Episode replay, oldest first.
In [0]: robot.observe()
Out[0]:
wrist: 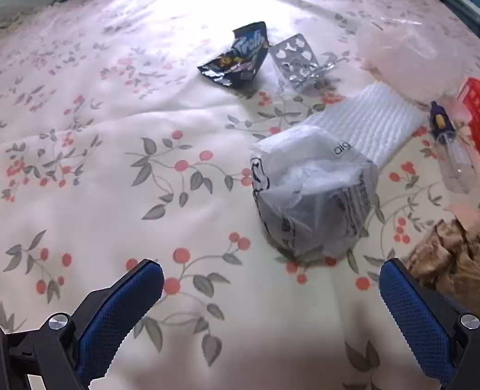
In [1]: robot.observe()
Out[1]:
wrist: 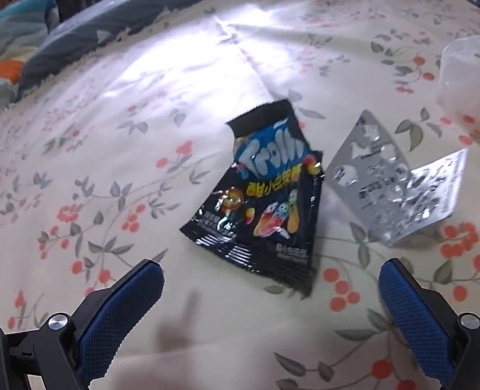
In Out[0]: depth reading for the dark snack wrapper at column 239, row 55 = 12 in
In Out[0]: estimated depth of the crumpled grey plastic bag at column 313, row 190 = 6 in
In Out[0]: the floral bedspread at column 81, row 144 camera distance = 10 in
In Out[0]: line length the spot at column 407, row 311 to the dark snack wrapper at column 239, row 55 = 12 in
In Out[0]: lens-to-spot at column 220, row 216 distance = 8 in
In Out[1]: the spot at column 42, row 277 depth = 7 in
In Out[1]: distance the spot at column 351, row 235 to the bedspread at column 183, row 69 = 11 in
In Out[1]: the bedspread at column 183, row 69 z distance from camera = 12 in
